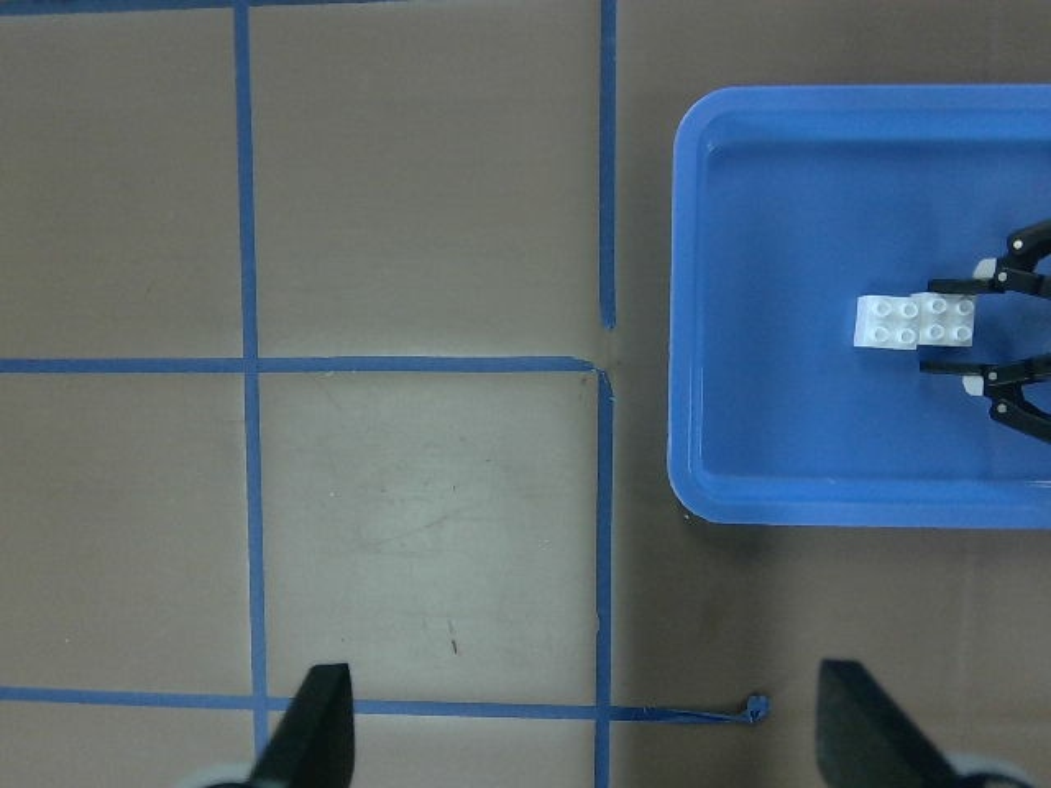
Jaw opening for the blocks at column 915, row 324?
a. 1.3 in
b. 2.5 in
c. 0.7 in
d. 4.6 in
a
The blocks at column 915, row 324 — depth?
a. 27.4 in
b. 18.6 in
b
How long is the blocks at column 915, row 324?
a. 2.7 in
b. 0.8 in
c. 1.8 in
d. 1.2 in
a
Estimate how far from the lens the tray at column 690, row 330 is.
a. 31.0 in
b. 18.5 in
b
